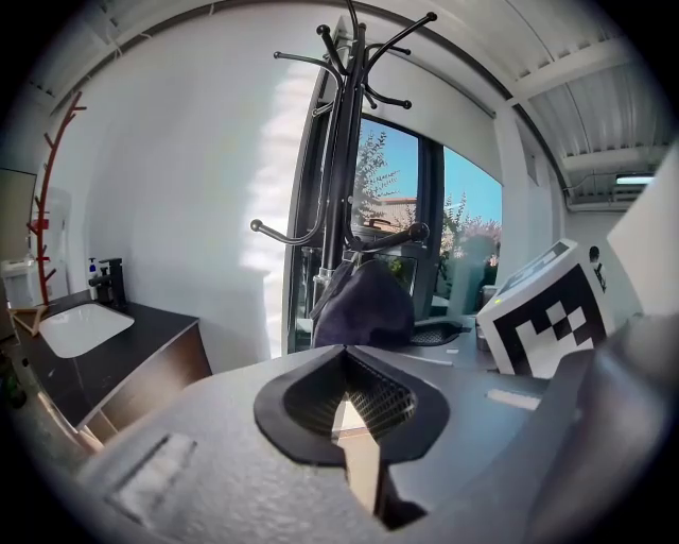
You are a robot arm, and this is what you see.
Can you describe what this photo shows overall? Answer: A fisheye view shows a bright room with a black rack with curved hooks standing in front of a window, and a dark bag hanging near its base. On the left are a white sink in a dark counter and a reddish-brown rack with pegs, and on the right is a white object with a black-and-white square marker pattern. Part of a grey device with a black-rimmed opening fills the foreground.
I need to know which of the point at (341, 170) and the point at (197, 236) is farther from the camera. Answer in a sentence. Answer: It's the point at (197, 236).
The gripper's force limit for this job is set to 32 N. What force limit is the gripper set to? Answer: 32 N
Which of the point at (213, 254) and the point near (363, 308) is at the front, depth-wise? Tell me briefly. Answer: Should be the point near (363, 308).
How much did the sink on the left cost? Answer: I can't tell the sink's price from a photo.
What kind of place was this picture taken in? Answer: It was taken indoors, in a white-walled room with a ribbed ceiling and a large window.
